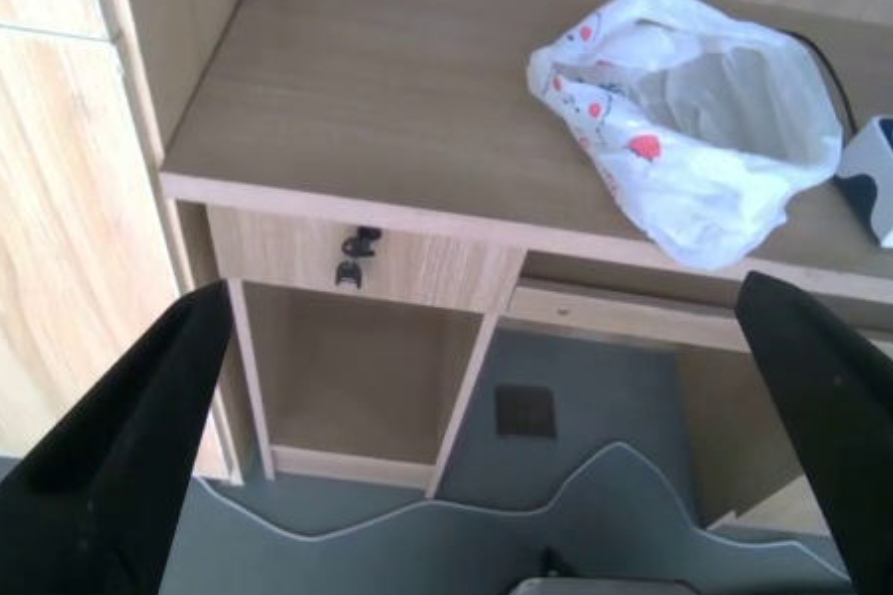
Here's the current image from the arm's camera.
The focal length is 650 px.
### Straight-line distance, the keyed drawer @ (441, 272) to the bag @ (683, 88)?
Around 13.1 inches

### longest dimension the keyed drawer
Around 11.3 inches

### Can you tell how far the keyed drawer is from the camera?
Around 24.3 inches

